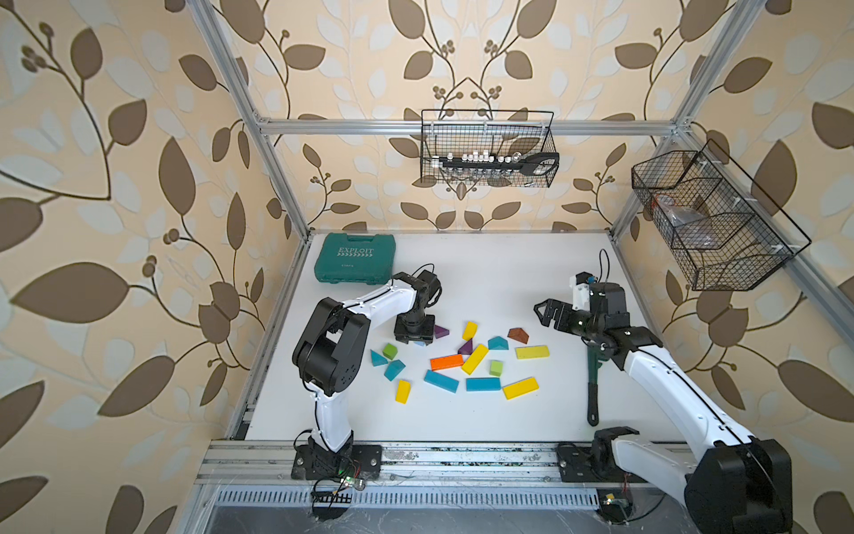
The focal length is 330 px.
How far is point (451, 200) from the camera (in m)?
1.150
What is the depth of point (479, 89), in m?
0.872
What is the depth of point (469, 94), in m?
0.881
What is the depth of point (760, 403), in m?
0.711
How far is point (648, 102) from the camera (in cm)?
89.6
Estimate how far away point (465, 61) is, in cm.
82.3
